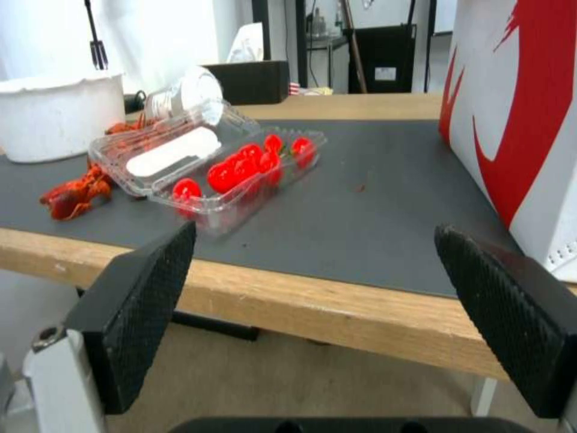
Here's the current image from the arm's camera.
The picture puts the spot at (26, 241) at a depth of 28.8 centimeters.
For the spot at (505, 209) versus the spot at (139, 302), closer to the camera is the spot at (139, 302).
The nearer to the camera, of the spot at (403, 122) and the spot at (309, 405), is the spot at (403, 122).
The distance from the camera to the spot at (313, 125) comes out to 54.2 centimeters.
